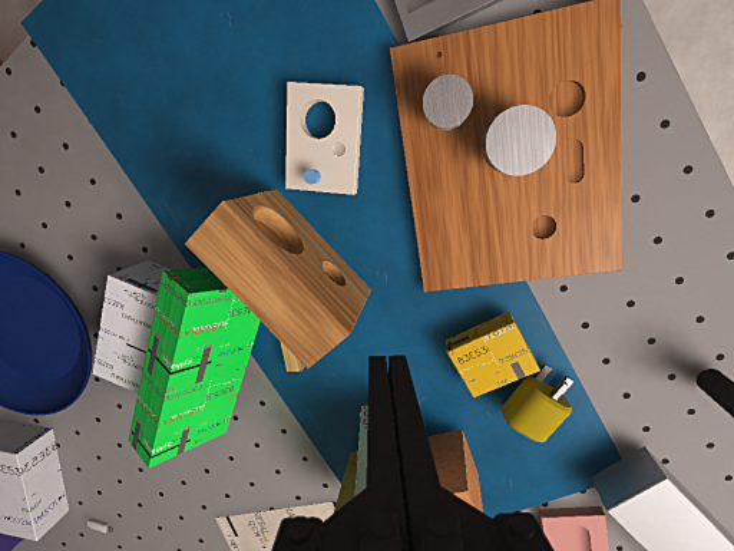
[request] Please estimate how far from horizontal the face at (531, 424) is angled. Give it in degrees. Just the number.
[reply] 2
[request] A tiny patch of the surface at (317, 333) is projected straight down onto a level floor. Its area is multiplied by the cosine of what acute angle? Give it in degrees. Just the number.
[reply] 0
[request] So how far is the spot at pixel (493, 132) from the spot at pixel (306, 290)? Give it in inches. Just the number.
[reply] 6.6
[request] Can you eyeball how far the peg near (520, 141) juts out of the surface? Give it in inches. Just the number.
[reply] 1.3
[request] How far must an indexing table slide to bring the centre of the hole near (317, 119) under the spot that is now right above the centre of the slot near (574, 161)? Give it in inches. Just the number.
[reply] 7.8
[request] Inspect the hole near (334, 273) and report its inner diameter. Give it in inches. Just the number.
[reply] 1.0
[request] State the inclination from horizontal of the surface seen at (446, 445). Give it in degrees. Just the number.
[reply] 90
